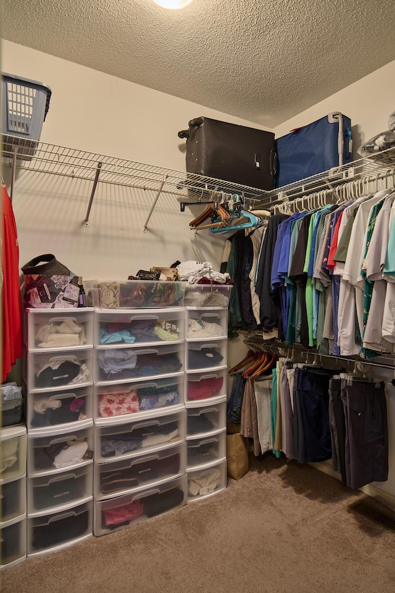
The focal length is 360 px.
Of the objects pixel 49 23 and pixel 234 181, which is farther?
pixel 234 181

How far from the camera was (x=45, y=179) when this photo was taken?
83.0 inches

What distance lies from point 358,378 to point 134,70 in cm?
229

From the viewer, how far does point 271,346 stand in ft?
8.79

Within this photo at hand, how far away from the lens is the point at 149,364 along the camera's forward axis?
205cm

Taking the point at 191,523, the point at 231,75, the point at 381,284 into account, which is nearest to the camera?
the point at 381,284

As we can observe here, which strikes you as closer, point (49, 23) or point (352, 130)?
point (49, 23)

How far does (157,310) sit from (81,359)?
1.56ft

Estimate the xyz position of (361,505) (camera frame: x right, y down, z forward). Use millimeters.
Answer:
(938, 1192, 2066)

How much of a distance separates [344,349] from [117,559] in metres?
1.45

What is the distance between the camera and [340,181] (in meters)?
2.25

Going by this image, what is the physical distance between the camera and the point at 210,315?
89.7 inches

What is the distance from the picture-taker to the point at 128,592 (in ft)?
4.97

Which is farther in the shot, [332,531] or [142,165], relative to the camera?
[142,165]

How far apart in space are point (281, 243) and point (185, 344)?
0.83m

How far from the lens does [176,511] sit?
2.04 meters

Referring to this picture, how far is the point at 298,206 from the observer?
263 cm

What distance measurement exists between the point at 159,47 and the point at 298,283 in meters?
1.56

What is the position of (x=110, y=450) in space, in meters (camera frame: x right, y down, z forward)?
(-0.46, 0.81, 1.90)

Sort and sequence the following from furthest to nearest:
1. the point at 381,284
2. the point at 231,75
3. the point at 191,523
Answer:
1. the point at 231,75
2. the point at 191,523
3. the point at 381,284

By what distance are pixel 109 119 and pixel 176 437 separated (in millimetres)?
1998

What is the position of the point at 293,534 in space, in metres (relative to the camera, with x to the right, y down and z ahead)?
(0.49, 1.21, 1.84)

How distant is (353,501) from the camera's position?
211 centimetres
